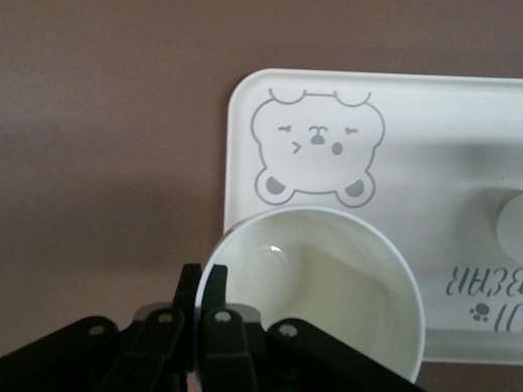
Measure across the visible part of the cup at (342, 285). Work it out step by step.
True size ≈ 8.1 cm
Edge pixels: (217, 247), (423, 310)
Size in the image = √((423 − 217)² + (310 − 247)²) = 215 px
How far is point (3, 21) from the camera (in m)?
0.30
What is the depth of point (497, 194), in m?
0.31
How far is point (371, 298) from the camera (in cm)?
17.1
